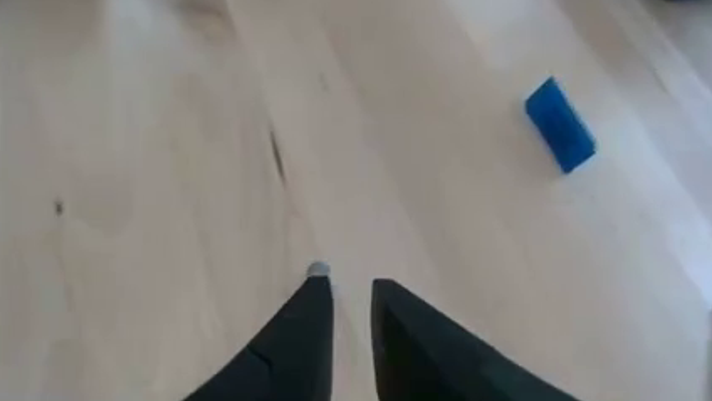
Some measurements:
I need to know which of the surface at column 345, row 304 and the surface at column 36, row 286 is farther from the camera.
Answer: the surface at column 345, row 304
I need to know which of the surface at column 261, row 171 and the surface at column 86, row 165 is farther from the camera.
Answer: the surface at column 261, row 171
Estimate depth: the surface at column 232, row 89.
Answer: 23.9 cm
